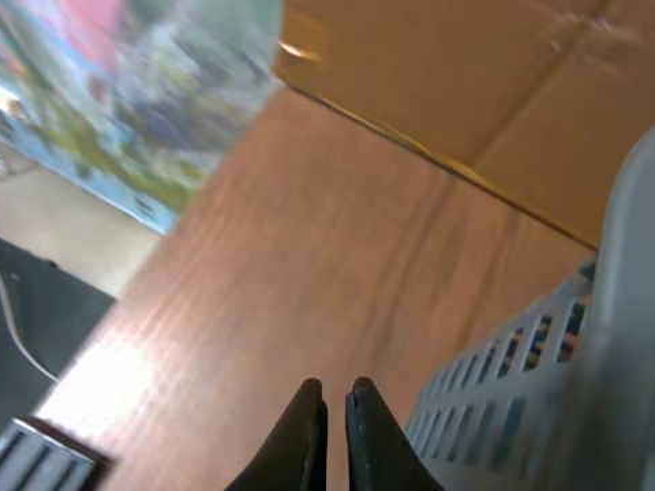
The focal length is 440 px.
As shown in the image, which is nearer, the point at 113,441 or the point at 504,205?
the point at 113,441

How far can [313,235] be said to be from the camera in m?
0.39

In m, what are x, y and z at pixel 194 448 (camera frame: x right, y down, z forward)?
(-0.095, 0.146, 0.319)

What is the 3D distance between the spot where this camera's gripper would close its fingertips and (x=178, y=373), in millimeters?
273

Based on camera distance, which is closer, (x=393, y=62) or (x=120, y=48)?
(x=393, y=62)

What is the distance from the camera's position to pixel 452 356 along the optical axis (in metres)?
0.37

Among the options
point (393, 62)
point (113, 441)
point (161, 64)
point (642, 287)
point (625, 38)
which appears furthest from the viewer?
point (161, 64)

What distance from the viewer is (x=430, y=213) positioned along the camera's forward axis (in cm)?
41.6

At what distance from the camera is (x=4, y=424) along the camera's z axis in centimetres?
95.6

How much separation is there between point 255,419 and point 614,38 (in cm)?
34.7

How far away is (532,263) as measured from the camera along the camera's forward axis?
0.41m

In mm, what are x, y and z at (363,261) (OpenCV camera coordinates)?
(32, 14, 390)

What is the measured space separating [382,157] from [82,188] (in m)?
1.01

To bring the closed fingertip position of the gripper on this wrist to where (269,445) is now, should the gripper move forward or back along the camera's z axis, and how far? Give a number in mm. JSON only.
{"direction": "back", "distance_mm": 30}

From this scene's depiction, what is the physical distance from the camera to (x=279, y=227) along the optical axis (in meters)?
0.39

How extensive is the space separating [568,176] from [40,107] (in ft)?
2.90

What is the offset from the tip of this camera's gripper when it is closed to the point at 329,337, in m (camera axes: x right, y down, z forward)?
(0.001, 0.041, 0.266)

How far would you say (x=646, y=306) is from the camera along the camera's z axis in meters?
0.09

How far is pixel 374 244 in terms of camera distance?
39.7 cm

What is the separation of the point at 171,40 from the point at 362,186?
0.896 feet

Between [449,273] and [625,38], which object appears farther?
[449,273]

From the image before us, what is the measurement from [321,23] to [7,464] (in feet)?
1.28

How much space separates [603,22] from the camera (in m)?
0.26

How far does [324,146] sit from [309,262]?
11.9 cm

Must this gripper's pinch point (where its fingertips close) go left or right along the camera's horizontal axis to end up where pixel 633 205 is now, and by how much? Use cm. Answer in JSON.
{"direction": "right", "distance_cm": 6.5}

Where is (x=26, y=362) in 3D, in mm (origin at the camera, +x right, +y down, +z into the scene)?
(-675, 262, 1001)

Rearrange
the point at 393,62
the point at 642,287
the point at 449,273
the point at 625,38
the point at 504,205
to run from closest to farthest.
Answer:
the point at 642,287 < the point at 625,38 < the point at 393,62 < the point at 449,273 < the point at 504,205
